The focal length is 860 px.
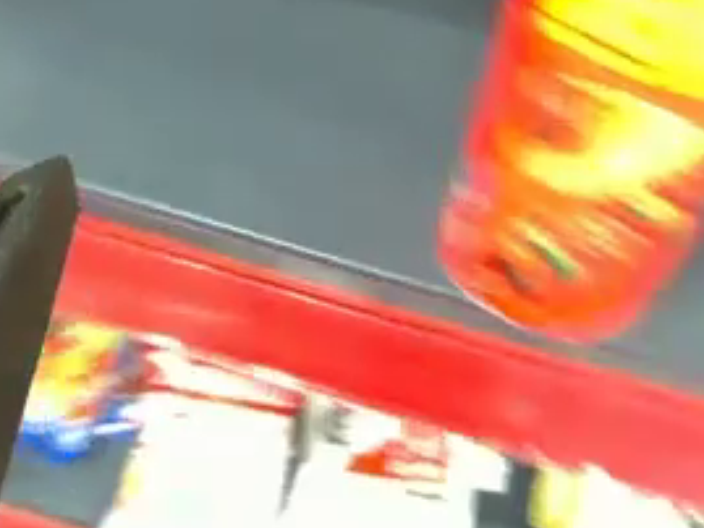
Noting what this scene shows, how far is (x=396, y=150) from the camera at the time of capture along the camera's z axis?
31.6 cm

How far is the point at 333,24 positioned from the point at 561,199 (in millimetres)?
165

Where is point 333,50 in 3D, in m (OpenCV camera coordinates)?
(-0.008, -0.086, 0.344)

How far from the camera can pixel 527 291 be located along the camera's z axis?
0.26 meters

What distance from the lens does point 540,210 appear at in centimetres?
23.1

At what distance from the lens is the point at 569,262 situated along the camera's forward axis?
240mm

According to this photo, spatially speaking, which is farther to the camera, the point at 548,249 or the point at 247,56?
the point at 247,56

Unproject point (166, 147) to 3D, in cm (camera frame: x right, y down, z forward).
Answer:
(-6.6, -4.1, 30.3)

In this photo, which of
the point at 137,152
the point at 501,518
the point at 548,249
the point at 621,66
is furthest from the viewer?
the point at 501,518

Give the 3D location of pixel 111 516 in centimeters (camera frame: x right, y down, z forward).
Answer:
(-17.6, 18.4, 63.4)

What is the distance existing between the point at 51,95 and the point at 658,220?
0.708ft

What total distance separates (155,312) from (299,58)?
121 millimetres

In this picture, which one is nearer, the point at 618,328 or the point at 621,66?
the point at 621,66

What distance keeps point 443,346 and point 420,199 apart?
58 millimetres

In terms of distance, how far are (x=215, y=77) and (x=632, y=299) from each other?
0.569 ft

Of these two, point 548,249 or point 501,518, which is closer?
point 548,249

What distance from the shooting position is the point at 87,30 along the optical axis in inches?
13.22

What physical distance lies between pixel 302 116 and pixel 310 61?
0.03m

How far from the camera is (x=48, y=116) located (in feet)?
1.00

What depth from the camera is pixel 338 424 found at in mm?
659

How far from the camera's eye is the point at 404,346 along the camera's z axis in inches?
10.81

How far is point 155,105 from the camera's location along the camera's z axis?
1.035 ft

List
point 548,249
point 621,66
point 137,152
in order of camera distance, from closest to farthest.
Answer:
1. point 621,66
2. point 548,249
3. point 137,152
